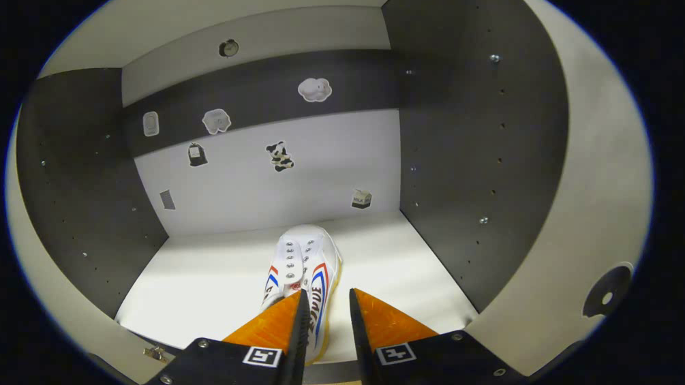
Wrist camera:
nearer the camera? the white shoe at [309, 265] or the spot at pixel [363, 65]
white shoe at [309, 265]

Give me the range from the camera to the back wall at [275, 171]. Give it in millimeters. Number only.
350

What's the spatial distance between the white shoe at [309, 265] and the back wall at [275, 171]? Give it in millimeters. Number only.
190

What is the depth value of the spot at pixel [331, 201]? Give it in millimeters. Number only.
397

